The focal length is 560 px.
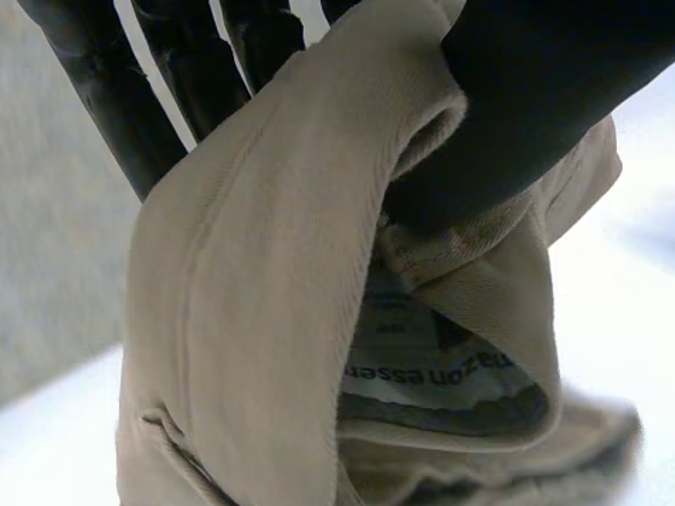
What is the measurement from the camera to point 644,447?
283 millimetres

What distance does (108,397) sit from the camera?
600mm

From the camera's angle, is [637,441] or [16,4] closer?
[637,441]

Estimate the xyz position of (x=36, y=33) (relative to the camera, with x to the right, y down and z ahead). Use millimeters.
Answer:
(-339, -247, 608)

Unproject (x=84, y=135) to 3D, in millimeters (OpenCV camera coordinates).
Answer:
(-301, -140, 650)

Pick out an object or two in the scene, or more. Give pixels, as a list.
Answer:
- white label [437,367]
- shorts [258,312]

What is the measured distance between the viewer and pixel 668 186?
48.4cm

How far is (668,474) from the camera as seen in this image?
0.27 meters

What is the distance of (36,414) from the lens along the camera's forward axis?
25.46 inches

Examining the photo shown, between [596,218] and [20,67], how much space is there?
625 millimetres

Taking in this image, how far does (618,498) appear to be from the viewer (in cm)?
26.8

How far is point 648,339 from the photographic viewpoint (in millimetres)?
342

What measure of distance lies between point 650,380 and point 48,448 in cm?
53.9

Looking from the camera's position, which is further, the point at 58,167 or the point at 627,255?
the point at 58,167

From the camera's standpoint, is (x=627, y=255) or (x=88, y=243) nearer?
(x=627, y=255)

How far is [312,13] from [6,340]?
55.9 cm

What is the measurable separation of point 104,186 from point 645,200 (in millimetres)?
585

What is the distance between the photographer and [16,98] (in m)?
0.62
